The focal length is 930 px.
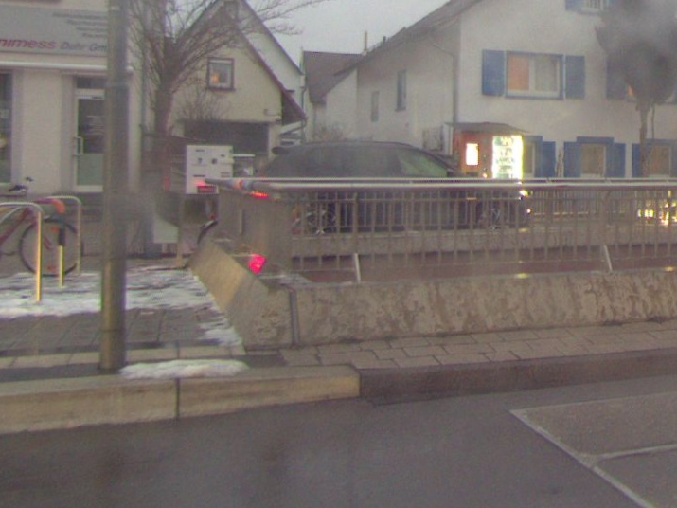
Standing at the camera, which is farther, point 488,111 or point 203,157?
point 488,111

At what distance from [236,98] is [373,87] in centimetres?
673

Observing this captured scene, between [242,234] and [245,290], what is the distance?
2029 mm

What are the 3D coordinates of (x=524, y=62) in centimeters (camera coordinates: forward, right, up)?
(2476, 498, 497)

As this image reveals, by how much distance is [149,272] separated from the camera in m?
10.6

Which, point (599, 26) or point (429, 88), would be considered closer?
point (599, 26)

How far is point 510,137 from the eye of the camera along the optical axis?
23.4 meters

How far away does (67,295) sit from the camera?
29.3 feet

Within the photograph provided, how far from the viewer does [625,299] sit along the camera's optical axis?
23.0 ft

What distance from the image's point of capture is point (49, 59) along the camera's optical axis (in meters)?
21.3

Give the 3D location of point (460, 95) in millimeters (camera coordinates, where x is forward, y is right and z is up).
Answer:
(24257, 3159, 3976)

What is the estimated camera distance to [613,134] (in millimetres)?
25022

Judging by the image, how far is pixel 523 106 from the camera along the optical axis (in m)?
24.5

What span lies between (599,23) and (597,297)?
60.1 feet

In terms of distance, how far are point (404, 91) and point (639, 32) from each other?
876 cm

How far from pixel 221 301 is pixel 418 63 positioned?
20.8 m

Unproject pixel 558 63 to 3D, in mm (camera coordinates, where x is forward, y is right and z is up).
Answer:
(24650, 5927, 4948)

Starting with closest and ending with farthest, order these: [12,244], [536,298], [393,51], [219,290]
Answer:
[536,298] → [219,290] → [12,244] → [393,51]

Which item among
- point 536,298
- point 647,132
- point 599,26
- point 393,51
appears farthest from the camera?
point 393,51

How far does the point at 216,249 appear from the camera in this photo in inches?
445

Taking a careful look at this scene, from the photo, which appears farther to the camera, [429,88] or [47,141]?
[429,88]

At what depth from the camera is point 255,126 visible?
124ft

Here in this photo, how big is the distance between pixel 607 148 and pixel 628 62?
2.95 metres
